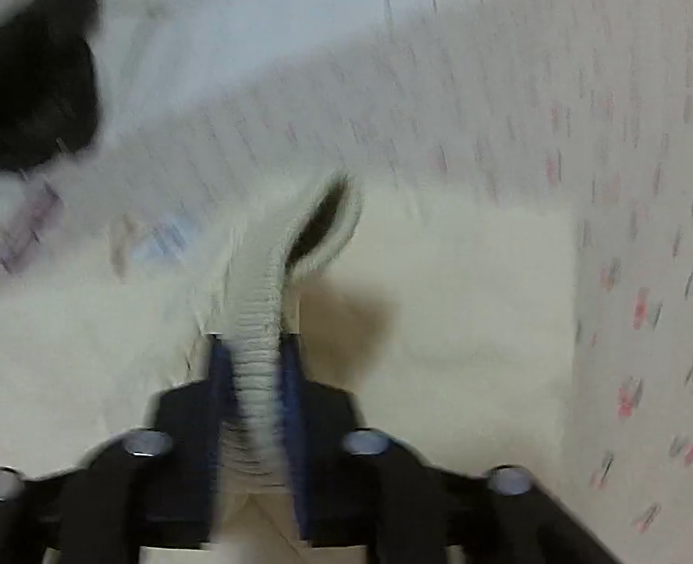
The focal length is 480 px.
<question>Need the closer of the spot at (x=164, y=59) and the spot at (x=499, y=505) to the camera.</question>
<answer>The spot at (x=499, y=505) is closer to the camera.</answer>
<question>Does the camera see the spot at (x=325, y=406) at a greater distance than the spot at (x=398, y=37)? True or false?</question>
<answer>false</answer>
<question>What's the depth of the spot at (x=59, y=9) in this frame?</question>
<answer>It's 58.4 cm away.</answer>
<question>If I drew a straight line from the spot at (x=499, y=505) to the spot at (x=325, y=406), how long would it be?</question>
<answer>~4.1 cm</answer>
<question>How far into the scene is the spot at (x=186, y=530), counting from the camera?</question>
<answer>Estimated at 7.0 cm.</answer>
